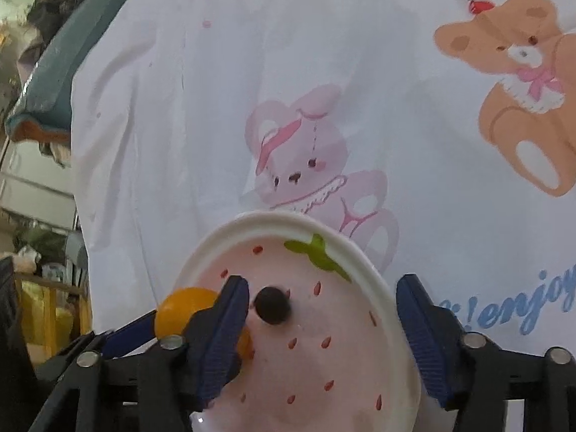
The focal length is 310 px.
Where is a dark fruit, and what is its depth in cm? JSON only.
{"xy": [272, 305], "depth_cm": 17.7}
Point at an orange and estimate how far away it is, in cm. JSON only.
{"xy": [178, 311], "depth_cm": 16.2}
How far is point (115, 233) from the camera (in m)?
0.293
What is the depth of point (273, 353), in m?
0.184
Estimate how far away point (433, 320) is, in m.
0.087
